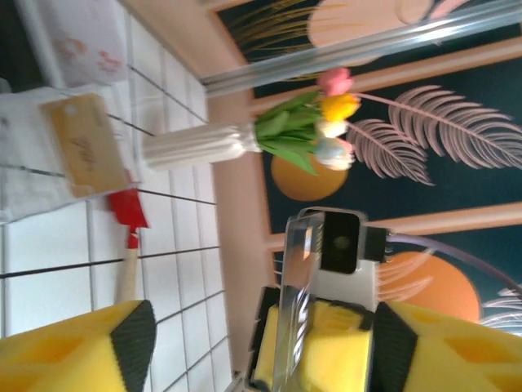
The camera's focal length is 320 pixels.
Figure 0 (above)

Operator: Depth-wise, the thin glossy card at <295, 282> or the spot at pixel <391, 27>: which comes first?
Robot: thin glossy card at <295, 282>
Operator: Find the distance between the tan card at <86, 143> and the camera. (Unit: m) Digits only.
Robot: 0.300
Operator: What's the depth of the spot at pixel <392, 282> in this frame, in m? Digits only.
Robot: 0.707
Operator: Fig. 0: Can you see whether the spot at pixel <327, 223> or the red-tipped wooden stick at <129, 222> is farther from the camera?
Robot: red-tipped wooden stick at <129, 222>
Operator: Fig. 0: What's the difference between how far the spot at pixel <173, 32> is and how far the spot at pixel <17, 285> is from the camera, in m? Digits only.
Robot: 0.355
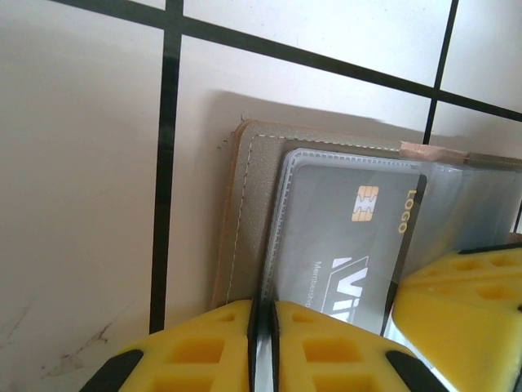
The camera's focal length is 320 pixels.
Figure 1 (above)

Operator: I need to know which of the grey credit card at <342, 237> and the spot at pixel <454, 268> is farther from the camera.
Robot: spot at pixel <454, 268>
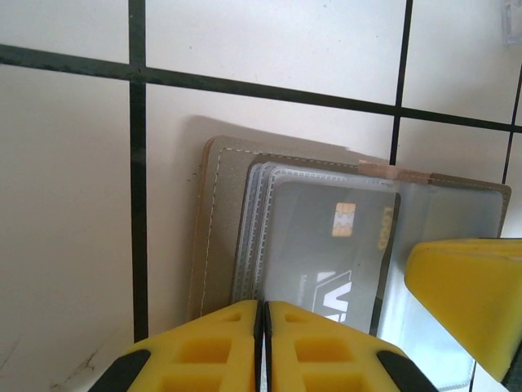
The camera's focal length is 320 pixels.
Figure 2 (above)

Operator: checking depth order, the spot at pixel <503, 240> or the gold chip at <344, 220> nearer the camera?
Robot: gold chip at <344, 220>
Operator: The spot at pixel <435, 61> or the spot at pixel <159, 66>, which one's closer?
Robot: spot at pixel <159, 66>
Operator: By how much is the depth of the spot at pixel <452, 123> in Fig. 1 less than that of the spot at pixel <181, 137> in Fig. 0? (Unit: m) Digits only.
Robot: 0.370
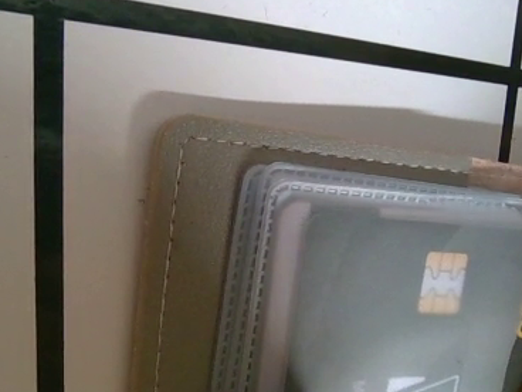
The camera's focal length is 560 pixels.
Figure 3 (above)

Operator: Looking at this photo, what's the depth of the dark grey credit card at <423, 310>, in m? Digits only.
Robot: 0.102
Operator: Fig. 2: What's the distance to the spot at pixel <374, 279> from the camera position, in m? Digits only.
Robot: 0.116
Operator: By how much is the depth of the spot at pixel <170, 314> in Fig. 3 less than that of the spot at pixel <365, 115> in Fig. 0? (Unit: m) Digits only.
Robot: 0.680
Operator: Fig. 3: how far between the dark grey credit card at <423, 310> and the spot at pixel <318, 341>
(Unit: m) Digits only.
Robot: 0.023
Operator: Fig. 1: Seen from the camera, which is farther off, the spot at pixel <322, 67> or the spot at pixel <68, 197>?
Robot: spot at pixel <322, 67>
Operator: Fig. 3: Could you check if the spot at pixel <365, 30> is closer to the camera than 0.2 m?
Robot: yes
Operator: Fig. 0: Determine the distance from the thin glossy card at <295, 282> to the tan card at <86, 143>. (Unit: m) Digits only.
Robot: 0.268
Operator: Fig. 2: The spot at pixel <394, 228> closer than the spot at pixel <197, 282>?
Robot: no
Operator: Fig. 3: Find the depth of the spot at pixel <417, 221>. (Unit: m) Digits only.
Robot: 0.099
